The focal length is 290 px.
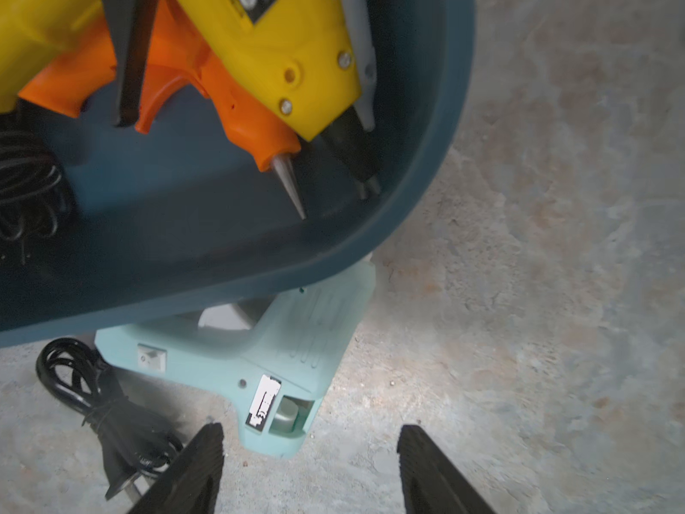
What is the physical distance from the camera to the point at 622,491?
0.451ft

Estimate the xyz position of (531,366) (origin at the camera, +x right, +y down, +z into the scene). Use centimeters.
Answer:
(8.2, 4.6, 13.6)

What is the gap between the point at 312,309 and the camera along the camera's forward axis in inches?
4.75

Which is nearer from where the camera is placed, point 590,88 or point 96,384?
point 590,88

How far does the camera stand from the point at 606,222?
0.414ft

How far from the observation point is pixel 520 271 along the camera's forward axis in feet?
0.432

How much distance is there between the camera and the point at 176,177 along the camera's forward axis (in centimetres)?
14.3

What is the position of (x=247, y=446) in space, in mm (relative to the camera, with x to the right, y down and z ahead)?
(-47, 87, 133)

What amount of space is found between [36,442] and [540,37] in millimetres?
368

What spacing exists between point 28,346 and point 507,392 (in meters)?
0.294

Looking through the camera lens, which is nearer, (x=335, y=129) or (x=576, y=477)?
(x=335, y=129)

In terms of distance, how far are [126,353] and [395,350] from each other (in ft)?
0.438

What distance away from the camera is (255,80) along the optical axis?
8.4cm

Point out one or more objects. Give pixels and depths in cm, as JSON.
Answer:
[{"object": "counter", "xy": [557, 267], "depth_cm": 13.0}, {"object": "pale blue glue gun", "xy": [267, 365], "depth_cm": 12.7}, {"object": "storage box", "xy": [134, 312], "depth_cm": 8.3}]

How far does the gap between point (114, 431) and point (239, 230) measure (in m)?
0.129

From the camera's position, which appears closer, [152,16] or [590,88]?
[152,16]

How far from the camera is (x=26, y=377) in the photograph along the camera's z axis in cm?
17.6

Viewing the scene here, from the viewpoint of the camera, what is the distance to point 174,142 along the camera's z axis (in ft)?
0.461
